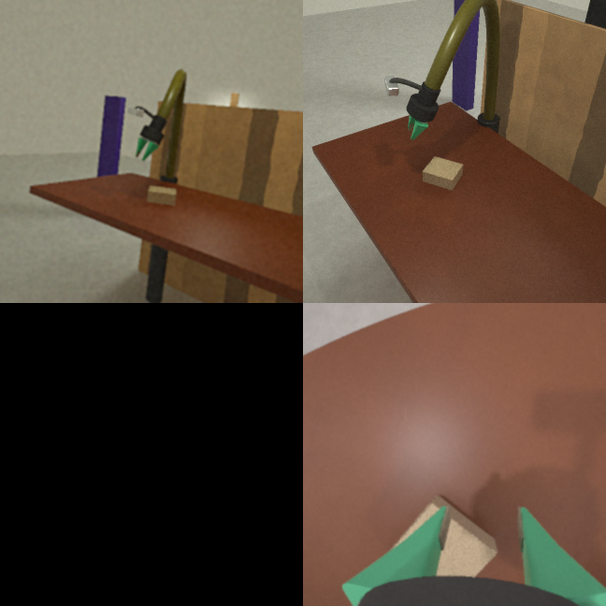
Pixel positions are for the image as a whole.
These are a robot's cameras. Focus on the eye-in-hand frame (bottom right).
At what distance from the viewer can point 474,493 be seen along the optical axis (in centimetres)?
30.6

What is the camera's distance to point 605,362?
28.3cm

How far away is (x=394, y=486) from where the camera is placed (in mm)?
312

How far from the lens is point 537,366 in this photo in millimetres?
290

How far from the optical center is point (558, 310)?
28.3 centimetres

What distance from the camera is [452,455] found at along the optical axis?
0.30 m

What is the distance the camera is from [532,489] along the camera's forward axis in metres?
0.30

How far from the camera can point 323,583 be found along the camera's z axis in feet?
1.09
